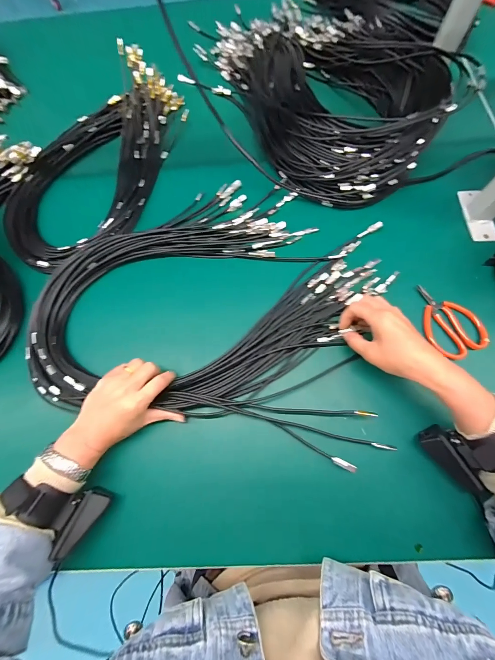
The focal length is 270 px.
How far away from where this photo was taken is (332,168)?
0.428 m

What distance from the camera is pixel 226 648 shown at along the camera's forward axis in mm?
207

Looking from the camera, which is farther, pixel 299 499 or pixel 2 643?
pixel 299 499

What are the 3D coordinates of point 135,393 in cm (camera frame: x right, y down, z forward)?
(-13.7, 7.8, 32.7)

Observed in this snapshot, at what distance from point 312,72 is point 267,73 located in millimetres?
159

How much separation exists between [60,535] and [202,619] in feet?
0.589

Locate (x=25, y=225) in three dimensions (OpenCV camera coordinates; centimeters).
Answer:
(-39.7, -18.7, 47.9)

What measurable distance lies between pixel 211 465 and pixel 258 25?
2.980 ft

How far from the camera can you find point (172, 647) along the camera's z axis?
208 mm

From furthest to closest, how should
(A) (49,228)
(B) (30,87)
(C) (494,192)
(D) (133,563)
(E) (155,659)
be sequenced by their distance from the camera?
1. (B) (30,87)
2. (A) (49,228)
3. (C) (494,192)
4. (D) (133,563)
5. (E) (155,659)

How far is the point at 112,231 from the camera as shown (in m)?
0.457

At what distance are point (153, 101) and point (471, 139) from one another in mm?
635

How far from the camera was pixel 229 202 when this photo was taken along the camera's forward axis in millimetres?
473

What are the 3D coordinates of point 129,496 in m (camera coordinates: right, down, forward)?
(-0.153, 0.218, 0.349)

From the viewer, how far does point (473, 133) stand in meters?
0.521

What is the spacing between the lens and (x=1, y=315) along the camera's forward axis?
0.416 m

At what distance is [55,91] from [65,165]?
0.302 metres

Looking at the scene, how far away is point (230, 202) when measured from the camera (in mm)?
471

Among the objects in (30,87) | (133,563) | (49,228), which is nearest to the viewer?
(133,563)

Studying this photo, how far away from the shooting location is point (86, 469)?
0.313 metres

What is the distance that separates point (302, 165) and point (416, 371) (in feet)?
1.234

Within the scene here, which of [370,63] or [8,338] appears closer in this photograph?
[8,338]
